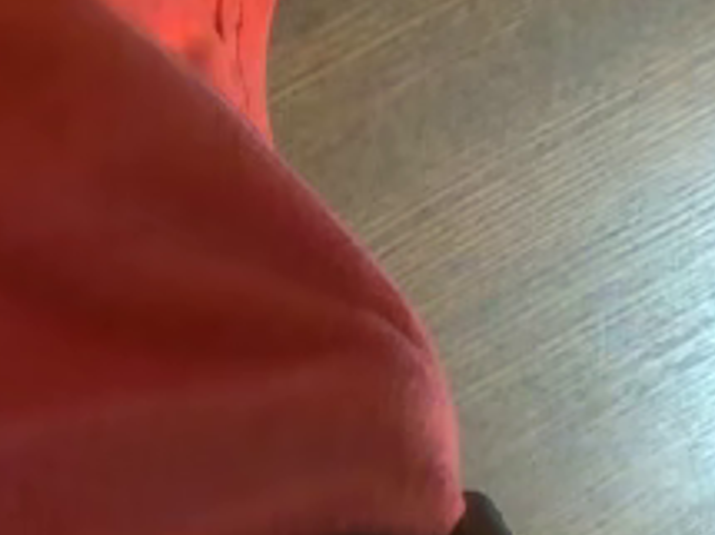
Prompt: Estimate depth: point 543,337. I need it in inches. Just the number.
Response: 11.7

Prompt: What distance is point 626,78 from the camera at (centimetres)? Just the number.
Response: 28.5

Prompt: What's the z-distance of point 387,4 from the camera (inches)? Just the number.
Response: 10.7

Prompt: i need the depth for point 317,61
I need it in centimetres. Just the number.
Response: 27.3

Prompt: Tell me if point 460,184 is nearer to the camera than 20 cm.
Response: no

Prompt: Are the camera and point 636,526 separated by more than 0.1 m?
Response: yes

